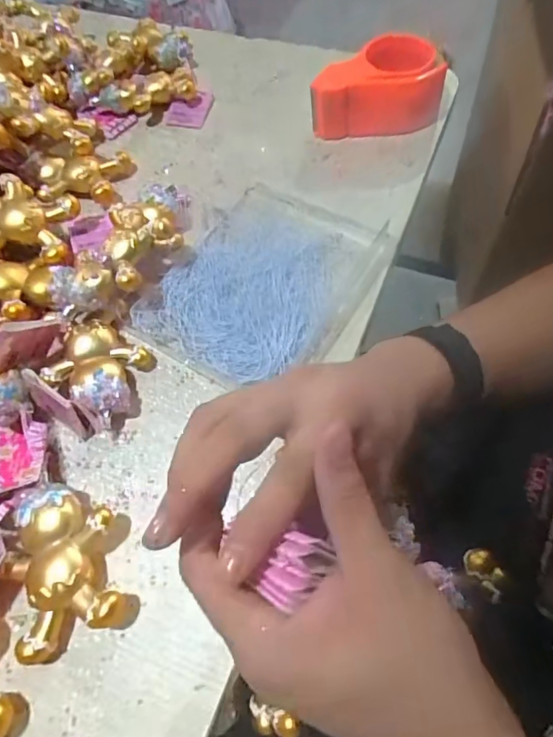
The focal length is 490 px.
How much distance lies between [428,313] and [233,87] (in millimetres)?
804

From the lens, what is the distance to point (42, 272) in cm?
46.5

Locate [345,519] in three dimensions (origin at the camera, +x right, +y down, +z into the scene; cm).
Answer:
(2.9, 6.1, 19.8)

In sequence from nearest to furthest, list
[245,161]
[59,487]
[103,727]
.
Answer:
[103,727], [59,487], [245,161]

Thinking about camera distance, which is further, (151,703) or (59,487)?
(59,487)

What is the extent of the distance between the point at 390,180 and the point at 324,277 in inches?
6.06

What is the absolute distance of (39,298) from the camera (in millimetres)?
452

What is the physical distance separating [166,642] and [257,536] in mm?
204

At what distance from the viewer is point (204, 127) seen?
0.582 metres

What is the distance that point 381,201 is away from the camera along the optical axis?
1.642 ft

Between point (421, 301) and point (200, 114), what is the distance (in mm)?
805

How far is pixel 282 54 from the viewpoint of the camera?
1.990 feet

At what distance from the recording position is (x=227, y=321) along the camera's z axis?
0.436 m

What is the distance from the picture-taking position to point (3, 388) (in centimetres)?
40.3

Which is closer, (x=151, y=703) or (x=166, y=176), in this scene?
(x=151, y=703)

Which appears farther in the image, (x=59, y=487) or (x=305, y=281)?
(x=305, y=281)

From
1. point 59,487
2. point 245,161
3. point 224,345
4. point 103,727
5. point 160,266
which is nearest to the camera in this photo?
point 103,727

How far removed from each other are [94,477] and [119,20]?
677 mm

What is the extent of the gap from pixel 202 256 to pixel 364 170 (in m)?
0.208

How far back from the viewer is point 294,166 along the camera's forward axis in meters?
0.533

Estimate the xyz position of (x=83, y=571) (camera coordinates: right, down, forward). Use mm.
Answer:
(-130, 137, 346)

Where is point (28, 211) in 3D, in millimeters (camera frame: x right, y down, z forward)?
(-236, -152, 471)

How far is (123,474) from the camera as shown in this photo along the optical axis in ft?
1.306
